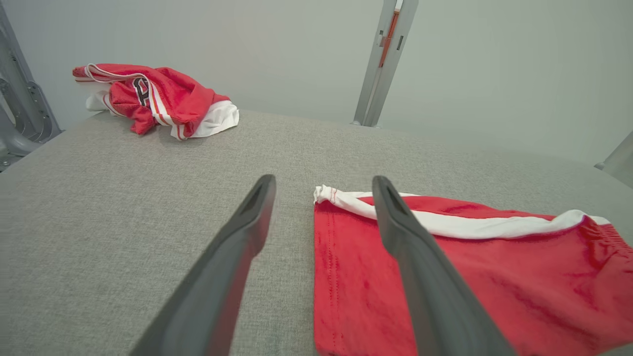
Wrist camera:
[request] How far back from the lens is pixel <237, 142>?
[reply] It's 33.2 centimeters away.
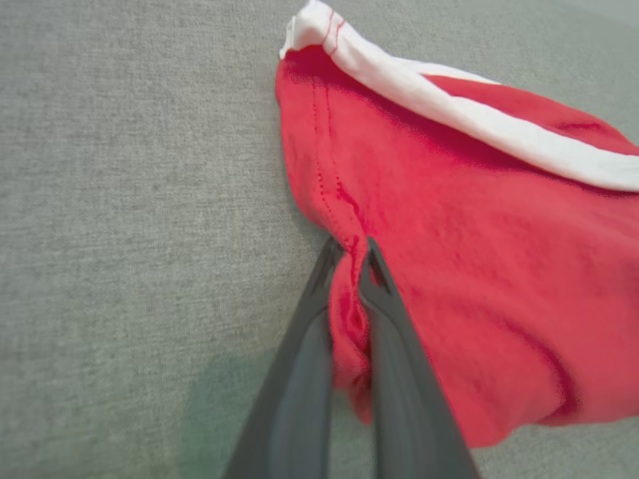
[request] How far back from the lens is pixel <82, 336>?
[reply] It's 9.2 centimeters away.
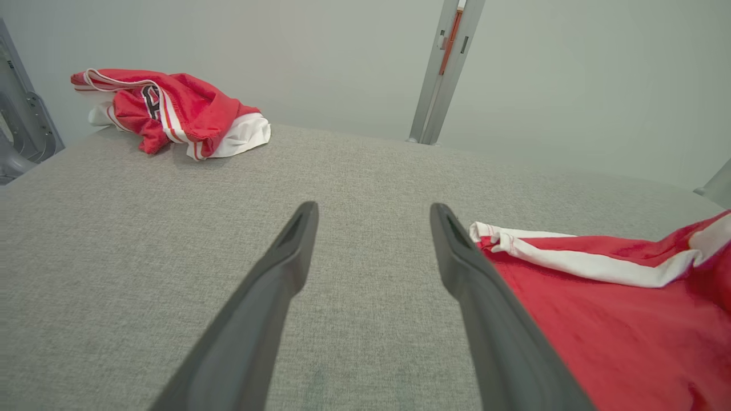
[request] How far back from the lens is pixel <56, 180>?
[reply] It's 26.0 centimeters away.
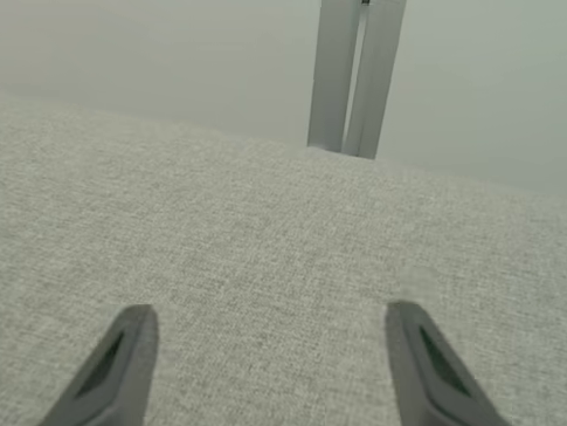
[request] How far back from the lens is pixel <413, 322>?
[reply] It's 9.9 centimeters away.
